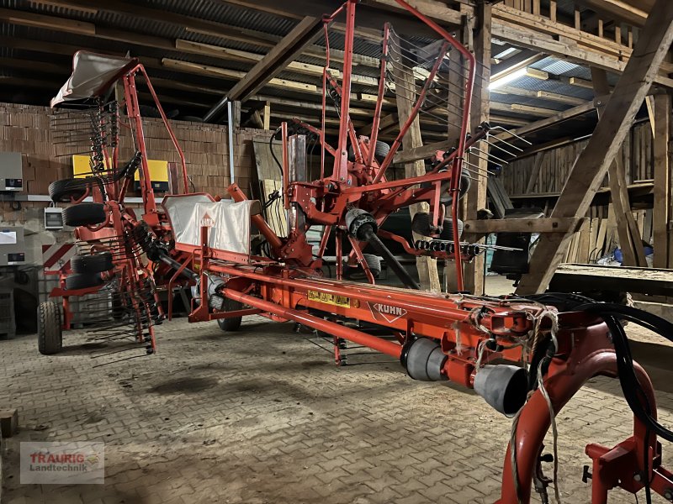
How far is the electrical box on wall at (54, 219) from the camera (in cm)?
651.2
